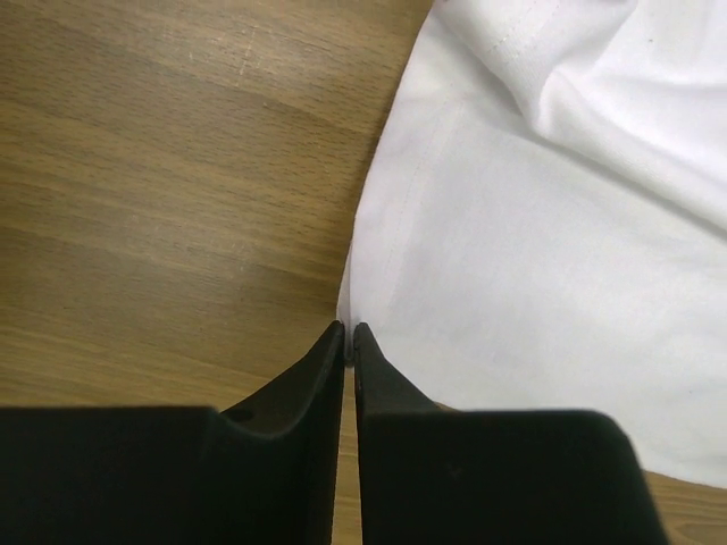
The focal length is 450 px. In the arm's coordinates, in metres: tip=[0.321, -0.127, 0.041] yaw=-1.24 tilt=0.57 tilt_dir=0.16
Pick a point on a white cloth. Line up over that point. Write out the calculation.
White cloth: pixel (536, 266)
Spot straight below the gripper: (343, 305)
Offset right in the image ≈ 0.077 m
Offset up in the image ≈ 0.014 m
Image right, in the arm's axes = (cos(yaw), sin(yaw)) = (cos(-1.24), sin(-1.24)) = (0.325, -0.946)
Image up, in the arm's axes = (-sin(yaw), cos(yaw)) = (0.946, 0.325)
Move = offset right · image right + offset up · image up = 0.077 · (0.325, -0.946) + 0.014 · (0.946, 0.325) = (0.038, -0.068) m
New position = tip + move = (0.321, -0.127) + (0.038, -0.068) = (0.359, -0.195) m
Distance to move = √(0.038² + (-0.068)²) = 0.078 m
Lined up before the move (within 0.02 m)? 0.078 ≥ 0.02, so no
